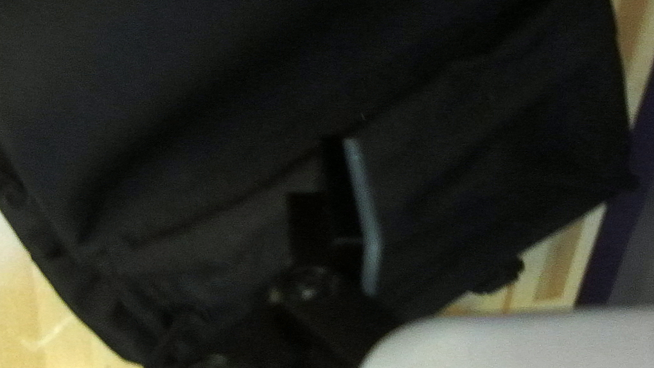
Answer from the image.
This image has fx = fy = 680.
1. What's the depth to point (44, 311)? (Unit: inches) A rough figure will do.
15
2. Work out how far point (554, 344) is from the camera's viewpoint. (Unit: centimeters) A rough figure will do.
8
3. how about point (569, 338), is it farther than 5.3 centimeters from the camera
yep
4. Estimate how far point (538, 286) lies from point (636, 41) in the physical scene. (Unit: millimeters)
197
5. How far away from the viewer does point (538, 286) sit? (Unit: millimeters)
547
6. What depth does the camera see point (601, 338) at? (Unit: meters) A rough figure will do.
0.08
